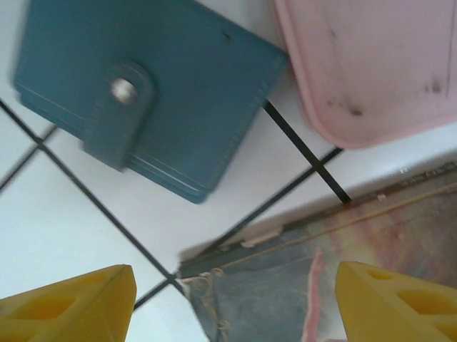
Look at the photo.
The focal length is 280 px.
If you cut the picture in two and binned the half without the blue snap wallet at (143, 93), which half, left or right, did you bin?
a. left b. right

b

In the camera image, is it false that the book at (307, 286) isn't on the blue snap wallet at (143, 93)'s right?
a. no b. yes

b

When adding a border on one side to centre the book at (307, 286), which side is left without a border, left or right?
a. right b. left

b

